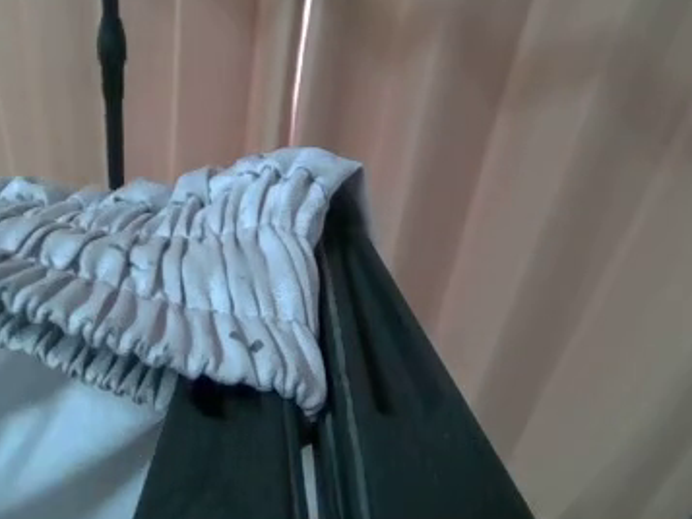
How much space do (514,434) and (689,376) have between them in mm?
290

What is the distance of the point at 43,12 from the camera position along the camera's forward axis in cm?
108.0

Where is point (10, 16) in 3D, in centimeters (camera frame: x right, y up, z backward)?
(-64.6, 47.3, -111.0)

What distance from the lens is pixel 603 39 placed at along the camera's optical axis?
73.2cm

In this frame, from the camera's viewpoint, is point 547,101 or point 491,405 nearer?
point 547,101

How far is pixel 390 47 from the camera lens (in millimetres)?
833

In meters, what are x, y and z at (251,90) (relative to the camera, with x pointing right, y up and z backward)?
(-0.146, 0.262, -0.949)

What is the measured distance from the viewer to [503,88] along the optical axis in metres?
0.808

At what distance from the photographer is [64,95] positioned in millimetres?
1165

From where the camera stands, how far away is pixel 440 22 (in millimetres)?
792

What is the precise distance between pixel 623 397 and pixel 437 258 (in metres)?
0.325

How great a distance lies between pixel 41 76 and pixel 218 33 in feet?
1.507

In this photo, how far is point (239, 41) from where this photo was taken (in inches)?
36.52

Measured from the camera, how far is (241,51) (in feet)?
3.056

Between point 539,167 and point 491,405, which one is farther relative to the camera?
point 491,405

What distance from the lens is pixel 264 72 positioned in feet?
3.035

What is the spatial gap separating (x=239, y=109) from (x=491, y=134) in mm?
393

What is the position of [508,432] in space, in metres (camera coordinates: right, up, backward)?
(0.268, -0.291, -1.103)

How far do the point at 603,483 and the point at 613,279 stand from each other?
1.246 ft

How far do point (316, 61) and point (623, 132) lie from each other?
400 millimetres

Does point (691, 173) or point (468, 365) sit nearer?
point (691, 173)
